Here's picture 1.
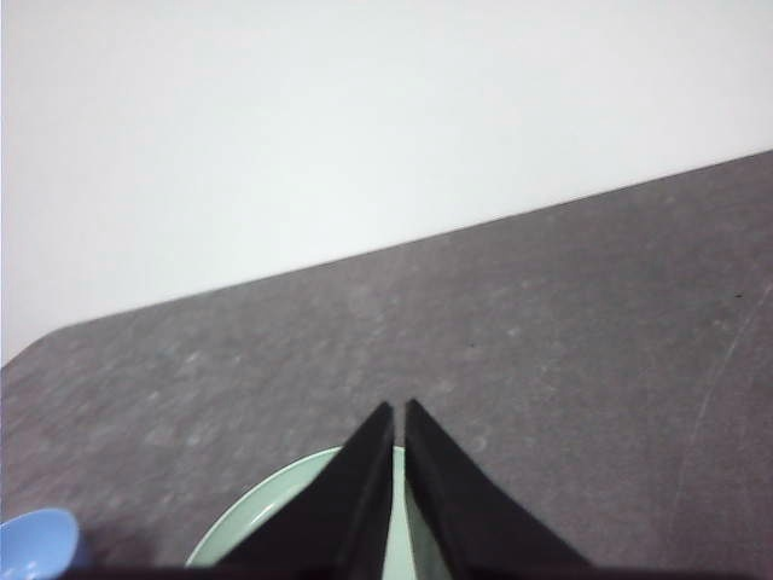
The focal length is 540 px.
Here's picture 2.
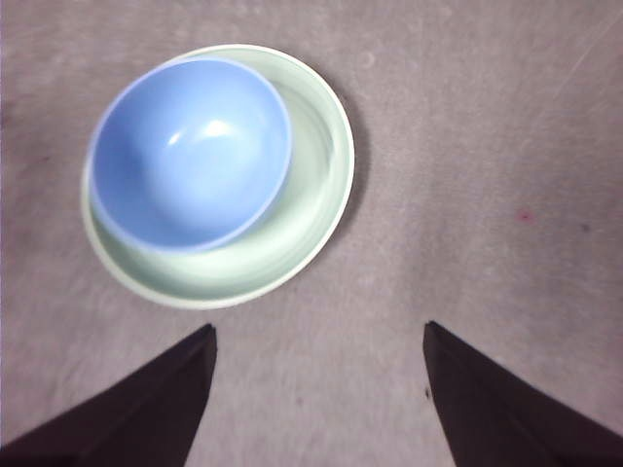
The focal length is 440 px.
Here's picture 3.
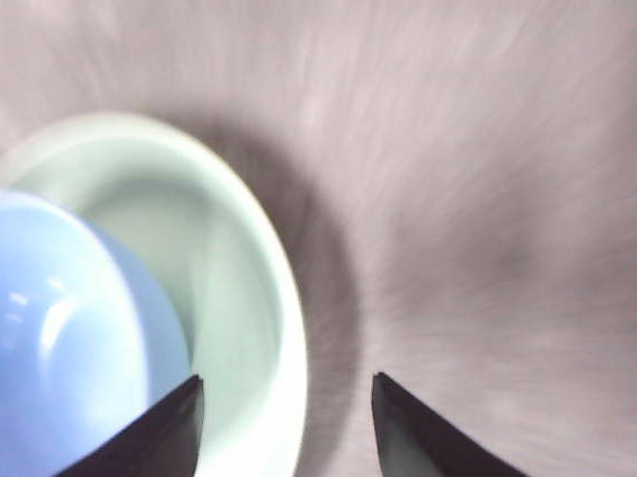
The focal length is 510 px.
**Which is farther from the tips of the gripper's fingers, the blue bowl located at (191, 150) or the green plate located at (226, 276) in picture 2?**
The blue bowl

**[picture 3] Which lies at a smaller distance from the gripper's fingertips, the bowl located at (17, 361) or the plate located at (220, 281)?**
The plate

